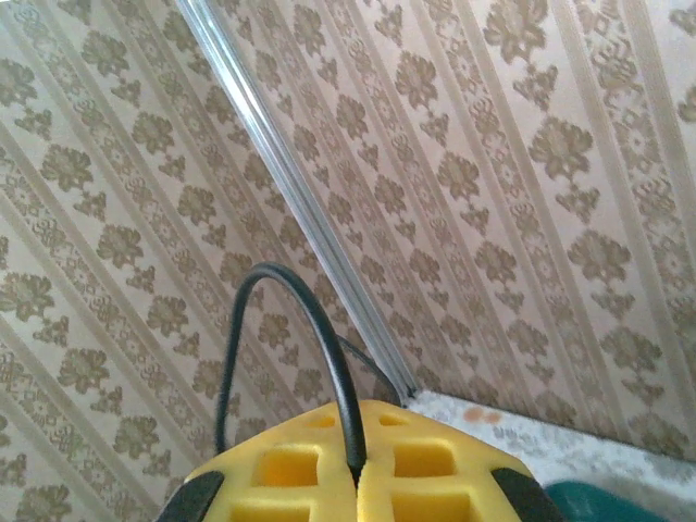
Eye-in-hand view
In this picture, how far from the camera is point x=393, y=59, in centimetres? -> 53.7 cm
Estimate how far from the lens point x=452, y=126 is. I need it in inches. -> 20.9 in
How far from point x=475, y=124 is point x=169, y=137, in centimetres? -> 50.7 cm
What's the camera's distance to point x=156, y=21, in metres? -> 0.711 m
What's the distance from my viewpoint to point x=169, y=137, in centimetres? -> 71.8 cm
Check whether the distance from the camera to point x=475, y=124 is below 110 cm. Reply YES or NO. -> YES
